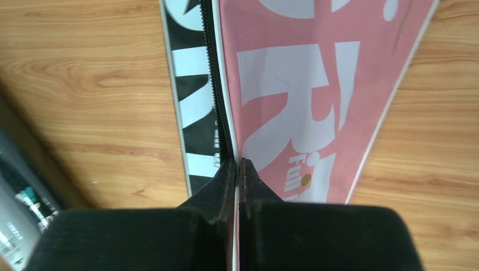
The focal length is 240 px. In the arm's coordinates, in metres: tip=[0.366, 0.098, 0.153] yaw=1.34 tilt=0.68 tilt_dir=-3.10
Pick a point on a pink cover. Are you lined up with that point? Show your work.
Pink cover: at (318, 53)
Where the gripper would land if it went straight down: (258, 123)
Offset right in the image ≈ 0.058 m
Offset up in the image ≈ 0.072 m
Image right, in the arm's axes = (cos(yaw), sin(yaw)) = (cos(1.34), sin(1.34)) = (0.229, 0.973)
Image up, in the arm's axes = (-sin(yaw), cos(yaw)) = (-0.973, 0.229)
Move = offset right × image right + offset up × image up = 0.058 × (0.229, 0.973) + 0.072 × (-0.973, 0.229) = (-0.057, 0.073) m
New position = tip + move = (0.366, 0.098) + (-0.057, 0.073) = (0.309, 0.171) m
Length of the move = √((-0.057)² + 0.073²) = 0.093 m
Lined up (within 0.02 m)? 0.093 ≥ 0.02, so no
